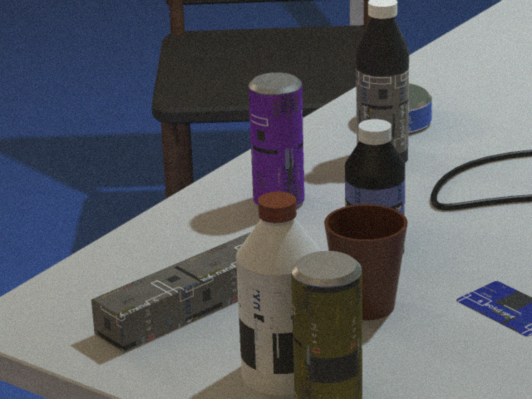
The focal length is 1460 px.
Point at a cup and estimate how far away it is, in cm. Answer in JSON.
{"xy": [371, 253], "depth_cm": 124.8}
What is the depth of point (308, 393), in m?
1.122
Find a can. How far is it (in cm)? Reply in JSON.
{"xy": [277, 135], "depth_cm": 144.8}
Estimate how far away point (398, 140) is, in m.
1.567
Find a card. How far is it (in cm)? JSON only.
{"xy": [502, 306], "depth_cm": 130.0}
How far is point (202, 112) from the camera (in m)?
2.524
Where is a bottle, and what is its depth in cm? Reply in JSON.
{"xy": [269, 294], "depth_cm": 114.4}
